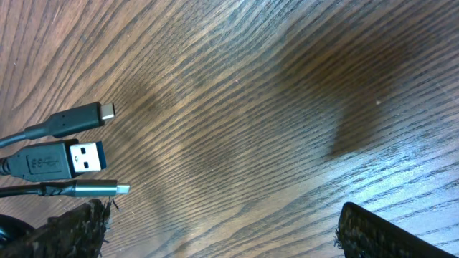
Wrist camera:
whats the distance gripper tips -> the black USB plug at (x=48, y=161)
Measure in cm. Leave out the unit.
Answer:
9.7
